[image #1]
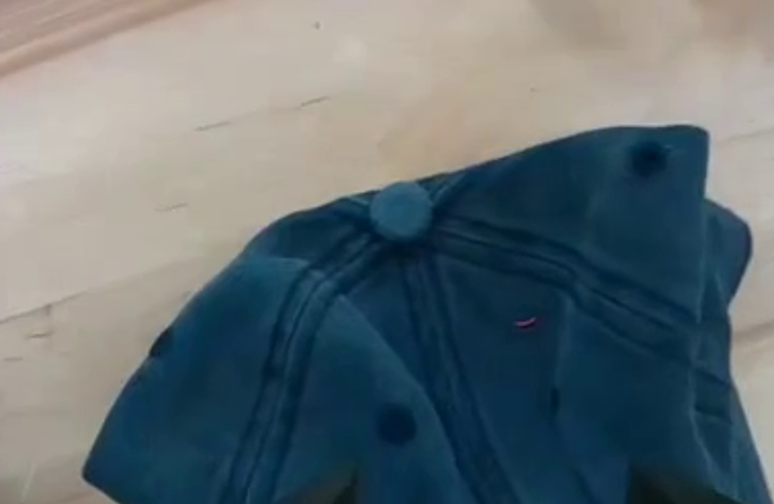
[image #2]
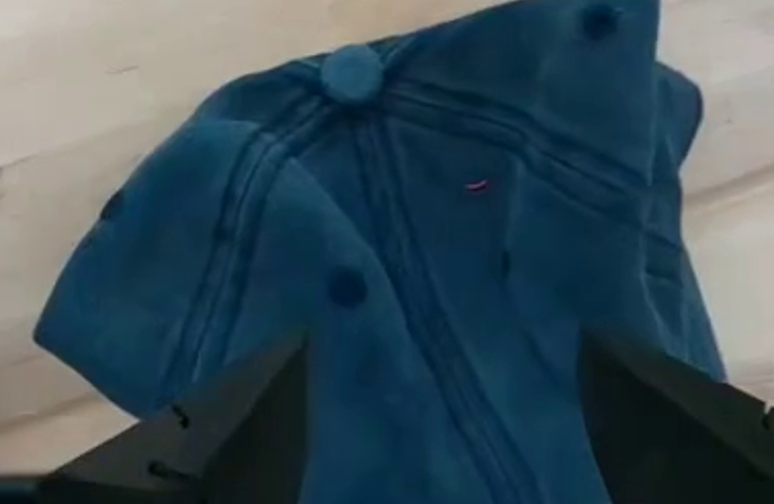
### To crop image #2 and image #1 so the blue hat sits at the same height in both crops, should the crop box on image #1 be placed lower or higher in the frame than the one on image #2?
lower

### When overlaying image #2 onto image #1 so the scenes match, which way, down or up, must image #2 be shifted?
down

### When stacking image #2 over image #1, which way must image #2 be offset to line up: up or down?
down

